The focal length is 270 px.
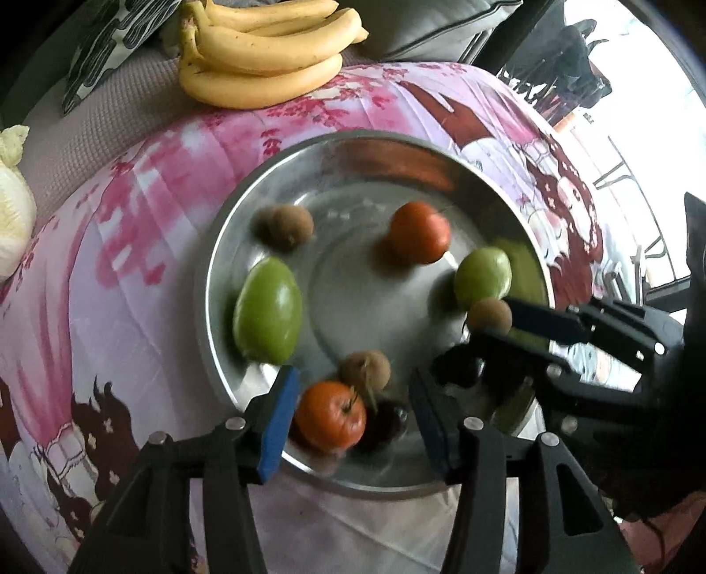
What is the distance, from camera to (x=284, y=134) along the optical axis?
0.599 feet

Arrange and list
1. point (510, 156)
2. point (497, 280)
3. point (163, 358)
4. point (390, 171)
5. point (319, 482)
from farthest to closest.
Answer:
point (510, 156), point (390, 171), point (497, 280), point (163, 358), point (319, 482)

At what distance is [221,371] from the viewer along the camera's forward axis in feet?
0.39

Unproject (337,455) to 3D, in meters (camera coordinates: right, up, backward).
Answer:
(-0.008, -0.085, -0.136)

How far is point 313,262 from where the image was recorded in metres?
0.17

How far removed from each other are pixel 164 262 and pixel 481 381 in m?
0.23

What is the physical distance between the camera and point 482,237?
0.20 meters

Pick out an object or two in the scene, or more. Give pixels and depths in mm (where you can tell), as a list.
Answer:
- steel bowl (202, 309): 122 mm
- orange fruit (331, 420): 125 mm
- green fruit (269, 309): 129 mm
- pale cabbage (13, 212)
- printed cloth (133, 265): 138 mm
- small brown fruit (366, 371): 142 mm

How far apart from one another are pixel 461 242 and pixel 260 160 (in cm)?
16.7

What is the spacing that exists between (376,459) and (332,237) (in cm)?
14.4

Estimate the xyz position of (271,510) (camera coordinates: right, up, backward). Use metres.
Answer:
(-0.051, -0.131, -0.130)

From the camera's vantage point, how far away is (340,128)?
196mm

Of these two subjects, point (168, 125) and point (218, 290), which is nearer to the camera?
point (218, 290)

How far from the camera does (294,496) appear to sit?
135 millimetres

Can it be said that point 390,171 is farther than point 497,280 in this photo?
Yes

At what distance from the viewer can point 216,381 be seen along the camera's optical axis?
0.12 meters

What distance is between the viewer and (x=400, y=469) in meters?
0.14

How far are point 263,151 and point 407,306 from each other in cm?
15.7
